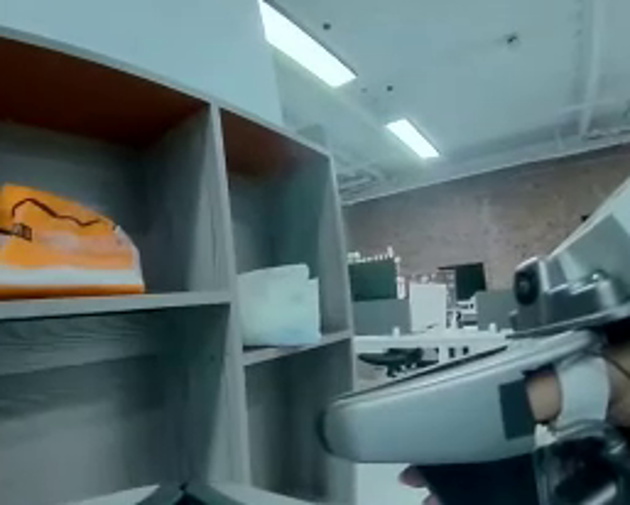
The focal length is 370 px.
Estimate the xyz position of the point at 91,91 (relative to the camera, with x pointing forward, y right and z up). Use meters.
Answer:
(0.297, -0.195, 0.162)

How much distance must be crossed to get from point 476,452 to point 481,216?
206.69 inches

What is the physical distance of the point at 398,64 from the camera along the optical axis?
3.073 m

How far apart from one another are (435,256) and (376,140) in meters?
1.671

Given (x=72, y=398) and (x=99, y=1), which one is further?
(x=99, y=1)

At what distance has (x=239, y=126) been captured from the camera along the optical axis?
44.4 centimetres

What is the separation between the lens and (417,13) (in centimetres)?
249.1

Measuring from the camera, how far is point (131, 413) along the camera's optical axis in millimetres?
353

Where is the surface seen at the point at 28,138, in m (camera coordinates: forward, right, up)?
(0.304, -0.284, 0.134)

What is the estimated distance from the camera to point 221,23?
65.0 cm

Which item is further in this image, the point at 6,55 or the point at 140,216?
the point at 140,216

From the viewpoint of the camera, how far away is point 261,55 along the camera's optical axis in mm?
744

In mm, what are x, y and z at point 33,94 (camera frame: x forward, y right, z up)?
(265, -241, 160)

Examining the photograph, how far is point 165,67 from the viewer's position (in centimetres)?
50.1

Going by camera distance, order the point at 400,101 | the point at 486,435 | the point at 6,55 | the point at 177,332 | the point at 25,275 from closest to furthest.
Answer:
the point at 486,435 < the point at 25,275 < the point at 6,55 < the point at 177,332 < the point at 400,101

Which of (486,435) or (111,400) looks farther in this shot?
(111,400)

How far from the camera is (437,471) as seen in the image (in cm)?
13.5

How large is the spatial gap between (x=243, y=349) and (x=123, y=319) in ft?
0.453

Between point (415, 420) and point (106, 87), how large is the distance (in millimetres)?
354

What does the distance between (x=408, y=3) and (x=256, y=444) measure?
2777mm

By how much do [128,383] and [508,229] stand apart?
5193 millimetres

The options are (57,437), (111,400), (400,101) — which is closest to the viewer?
(57,437)

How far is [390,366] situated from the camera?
3651 mm
